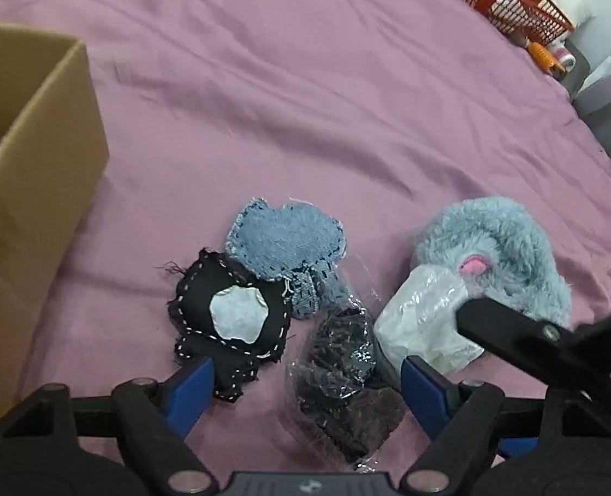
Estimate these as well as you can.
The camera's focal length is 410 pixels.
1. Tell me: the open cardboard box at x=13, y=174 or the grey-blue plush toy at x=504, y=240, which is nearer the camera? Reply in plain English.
Out of the open cardboard box at x=13, y=174 and the grey-blue plush toy at x=504, y=240, closest to the camera is the open cardboard box.
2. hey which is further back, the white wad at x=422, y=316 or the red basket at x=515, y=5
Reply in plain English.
Of the two, the white wad at x=422, y=316 and the red basket at x=515, y=5, the farther is the red basket.
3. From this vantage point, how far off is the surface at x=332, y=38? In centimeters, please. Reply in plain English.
The surface at x=332, y=38 sits 31.2 cm from the camera.
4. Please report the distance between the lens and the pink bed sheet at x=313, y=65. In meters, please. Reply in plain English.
The range from the camera to the pink bed sheet at x=313, y=65 is 0.287 m.
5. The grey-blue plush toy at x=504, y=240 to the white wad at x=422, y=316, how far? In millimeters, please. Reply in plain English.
Straight-line distance, the grey-blue plush toy at x=504, y=240 to the white wad at x=422, y=316: 71 mm.
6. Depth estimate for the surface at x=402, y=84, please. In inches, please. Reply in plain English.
Along the camera's viewing axis, the surface at x=402, y=84 is 12.4 in out.
